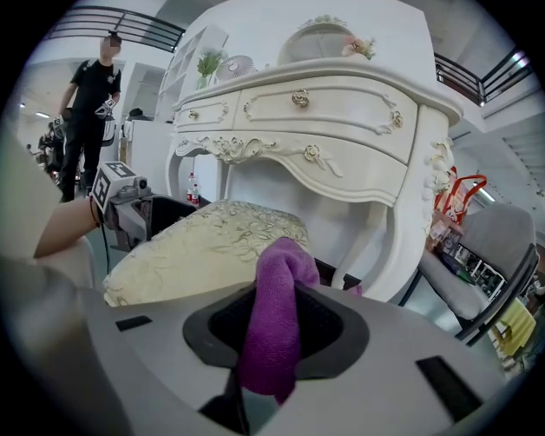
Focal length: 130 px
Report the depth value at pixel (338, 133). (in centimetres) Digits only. 16.9
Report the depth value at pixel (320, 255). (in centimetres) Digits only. 71.0
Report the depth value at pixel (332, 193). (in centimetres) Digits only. 19.9
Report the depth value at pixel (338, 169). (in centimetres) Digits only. 18.4
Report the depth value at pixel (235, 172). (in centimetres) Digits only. 90.1
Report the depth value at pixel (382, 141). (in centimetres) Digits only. 14.0
